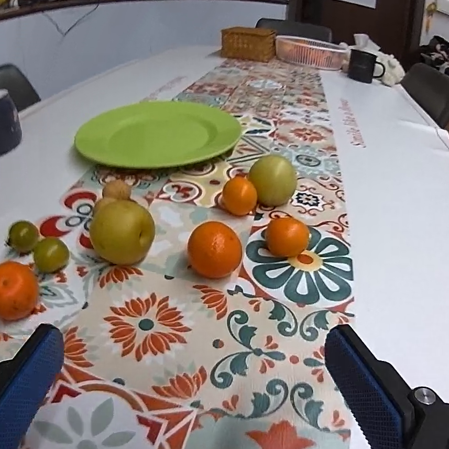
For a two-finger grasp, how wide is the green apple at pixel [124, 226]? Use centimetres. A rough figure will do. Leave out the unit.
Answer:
5
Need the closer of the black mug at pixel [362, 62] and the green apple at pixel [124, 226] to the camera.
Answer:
green apple
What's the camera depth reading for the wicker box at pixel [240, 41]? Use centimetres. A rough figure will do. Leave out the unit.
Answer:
89
